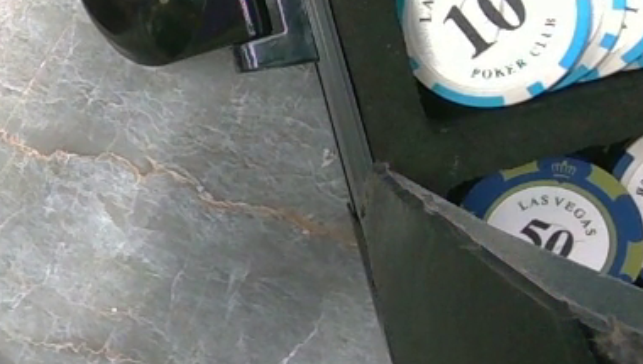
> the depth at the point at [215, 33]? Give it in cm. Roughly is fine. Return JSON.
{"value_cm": 17}
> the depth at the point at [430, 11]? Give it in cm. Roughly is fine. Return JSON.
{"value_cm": 17}
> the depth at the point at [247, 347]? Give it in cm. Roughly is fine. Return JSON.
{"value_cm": 22}
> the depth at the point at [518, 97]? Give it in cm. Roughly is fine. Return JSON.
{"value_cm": 17}
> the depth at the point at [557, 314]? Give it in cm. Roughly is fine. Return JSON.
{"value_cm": 9}
